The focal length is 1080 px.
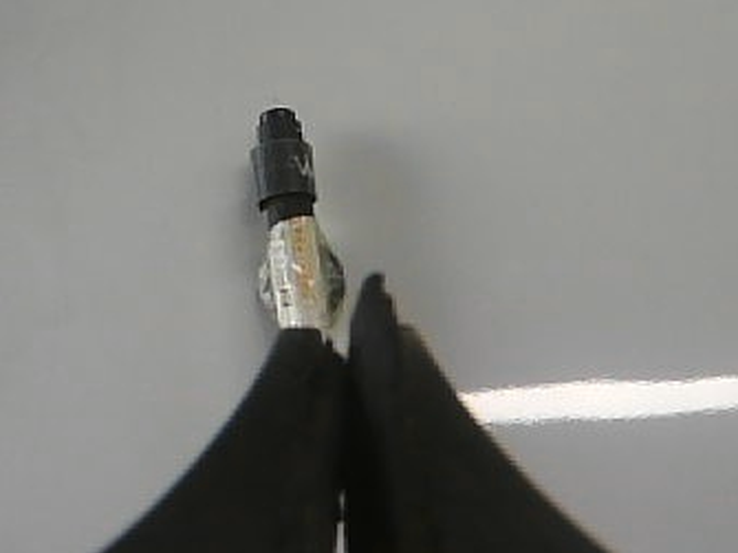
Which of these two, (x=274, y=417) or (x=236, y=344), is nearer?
(x=274, y=417)

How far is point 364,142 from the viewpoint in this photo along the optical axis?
0.391m

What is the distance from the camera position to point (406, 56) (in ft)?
1.302

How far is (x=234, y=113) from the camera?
39.3cm

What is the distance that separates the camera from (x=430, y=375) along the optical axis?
0.109 metres

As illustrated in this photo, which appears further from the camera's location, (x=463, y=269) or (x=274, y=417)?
(x=463, y=269)

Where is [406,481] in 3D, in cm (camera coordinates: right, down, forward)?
(0.3, 1.6, 9.0)

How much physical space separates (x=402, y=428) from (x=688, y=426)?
296mm

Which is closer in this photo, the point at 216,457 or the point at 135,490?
the point at 216,457

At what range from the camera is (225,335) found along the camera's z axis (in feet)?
1.242

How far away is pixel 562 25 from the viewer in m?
0.399

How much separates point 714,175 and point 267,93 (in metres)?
0.164

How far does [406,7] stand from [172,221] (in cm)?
11.8

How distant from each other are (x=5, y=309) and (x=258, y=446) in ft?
1.008

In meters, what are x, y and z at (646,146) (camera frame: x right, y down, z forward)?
(0.100, -0.047, 0.390)

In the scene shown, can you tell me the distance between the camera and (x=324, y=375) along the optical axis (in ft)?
0.366

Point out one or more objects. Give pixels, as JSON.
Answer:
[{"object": "marker", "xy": [291, 232]}]

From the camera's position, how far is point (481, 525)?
0.083 m
